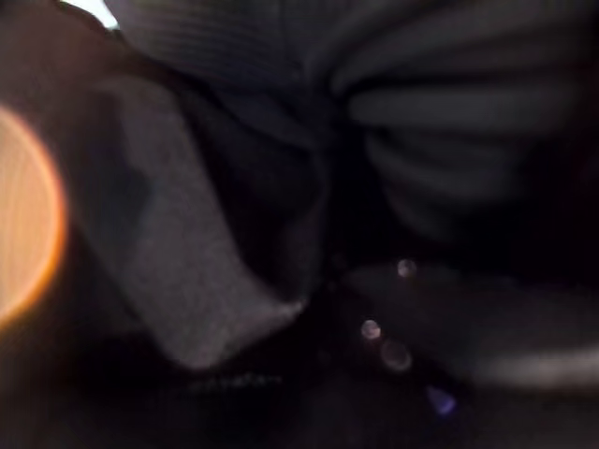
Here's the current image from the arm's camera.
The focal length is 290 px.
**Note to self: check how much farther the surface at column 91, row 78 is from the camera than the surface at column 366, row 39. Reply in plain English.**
by 2.4 cm

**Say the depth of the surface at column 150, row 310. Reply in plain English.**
It's about 6.6 cm away.

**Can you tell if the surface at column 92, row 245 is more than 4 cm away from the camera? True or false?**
True.

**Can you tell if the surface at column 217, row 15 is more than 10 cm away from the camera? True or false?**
False.

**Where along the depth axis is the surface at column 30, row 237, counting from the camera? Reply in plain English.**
Around 6.7 cm.

